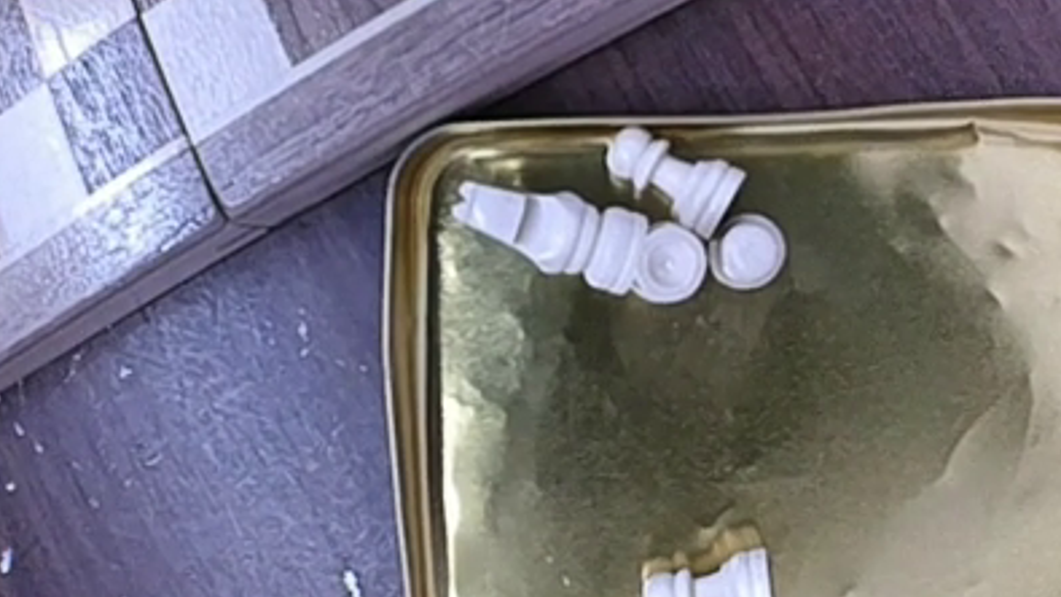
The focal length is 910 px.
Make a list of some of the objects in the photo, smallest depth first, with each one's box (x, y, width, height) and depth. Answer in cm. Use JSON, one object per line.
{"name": "white chess piece", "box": [709, 215, 78, 75], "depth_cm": 16.7}
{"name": "white chess piece", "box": [454, 183, 252, 118], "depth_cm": 18.0}
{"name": "white chess piece", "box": [607, 126, 140, 113], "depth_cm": 18.1}

